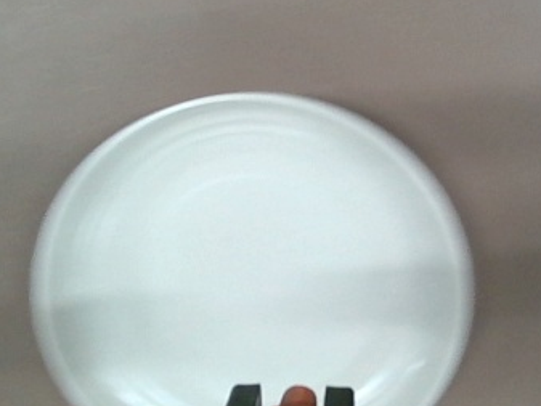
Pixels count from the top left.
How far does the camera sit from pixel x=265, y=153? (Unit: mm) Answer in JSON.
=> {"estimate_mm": 288}
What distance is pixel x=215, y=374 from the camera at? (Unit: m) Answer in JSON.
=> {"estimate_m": 0.321}
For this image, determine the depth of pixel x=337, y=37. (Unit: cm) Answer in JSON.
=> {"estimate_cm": 28.0}
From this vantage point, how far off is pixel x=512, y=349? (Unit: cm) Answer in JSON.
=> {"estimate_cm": 31.2}
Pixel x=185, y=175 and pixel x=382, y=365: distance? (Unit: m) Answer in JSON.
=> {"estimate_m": 0.135}
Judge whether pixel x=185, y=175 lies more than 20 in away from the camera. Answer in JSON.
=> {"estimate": false}
